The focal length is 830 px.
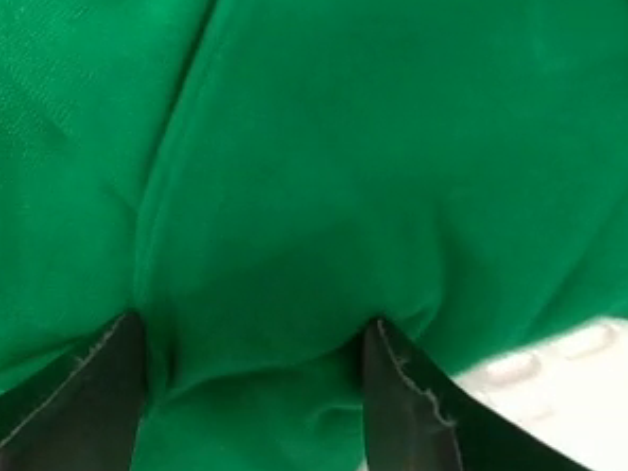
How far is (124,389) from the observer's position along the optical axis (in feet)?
0.439

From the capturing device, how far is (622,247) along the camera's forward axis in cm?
15.3

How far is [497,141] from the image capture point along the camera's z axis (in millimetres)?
141

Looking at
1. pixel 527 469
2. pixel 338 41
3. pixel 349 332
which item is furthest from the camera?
pixel 349 332

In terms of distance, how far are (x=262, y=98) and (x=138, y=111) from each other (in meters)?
0.019

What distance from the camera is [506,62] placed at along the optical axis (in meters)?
0.135

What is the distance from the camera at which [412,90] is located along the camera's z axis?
13.3 cm

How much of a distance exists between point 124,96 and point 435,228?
0.057 meters

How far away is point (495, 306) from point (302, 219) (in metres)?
0.042

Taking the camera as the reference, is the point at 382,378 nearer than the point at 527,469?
No

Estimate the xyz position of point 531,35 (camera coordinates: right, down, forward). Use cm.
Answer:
(3.5, -3.2, 13.4)

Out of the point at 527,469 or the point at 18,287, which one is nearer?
the point at 527,469

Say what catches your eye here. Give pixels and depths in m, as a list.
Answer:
- green t-shirt [285,109]: 0.128 m

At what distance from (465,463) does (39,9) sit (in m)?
0.083

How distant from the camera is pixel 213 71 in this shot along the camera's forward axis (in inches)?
4.79

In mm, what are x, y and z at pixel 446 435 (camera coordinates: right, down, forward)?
(15, 23, 94)

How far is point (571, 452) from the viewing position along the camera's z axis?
6.77 inches

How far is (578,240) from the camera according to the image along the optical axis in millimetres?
150
